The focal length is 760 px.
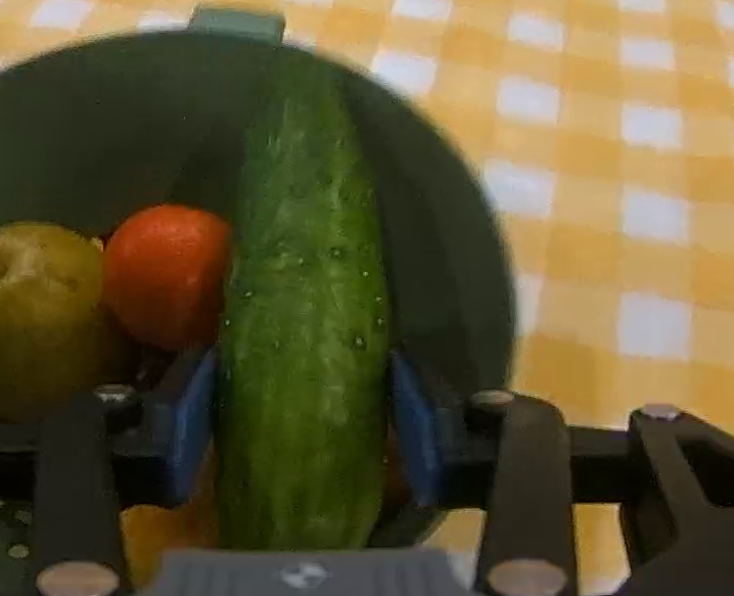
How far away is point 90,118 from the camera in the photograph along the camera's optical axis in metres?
0.248

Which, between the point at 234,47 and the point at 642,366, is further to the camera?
the point at 642,366

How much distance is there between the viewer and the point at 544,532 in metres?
0.072

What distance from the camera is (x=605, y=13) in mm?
391

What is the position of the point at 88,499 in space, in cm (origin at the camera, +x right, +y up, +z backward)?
(-2.9, -2.2, -7.7)

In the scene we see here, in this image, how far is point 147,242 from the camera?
0.653 feet

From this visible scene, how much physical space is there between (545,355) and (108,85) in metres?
0.181

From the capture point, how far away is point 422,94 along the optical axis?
346 mm

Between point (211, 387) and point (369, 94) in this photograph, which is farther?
point (369, 94)

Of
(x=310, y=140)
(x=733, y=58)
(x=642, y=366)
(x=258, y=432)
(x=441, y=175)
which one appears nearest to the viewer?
(x=258, y=432)

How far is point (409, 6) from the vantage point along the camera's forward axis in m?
0.383

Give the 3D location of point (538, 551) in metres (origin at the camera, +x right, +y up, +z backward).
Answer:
(0.016, -0.024, -0.068)

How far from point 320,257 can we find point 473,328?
0.240ft

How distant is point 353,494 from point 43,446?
5.7 cm

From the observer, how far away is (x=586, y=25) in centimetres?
38.5

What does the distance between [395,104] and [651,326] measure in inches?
5.31

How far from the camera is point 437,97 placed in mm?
345

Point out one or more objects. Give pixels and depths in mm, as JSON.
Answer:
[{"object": "long green cucumber", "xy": [307, 310], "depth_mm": 141}]
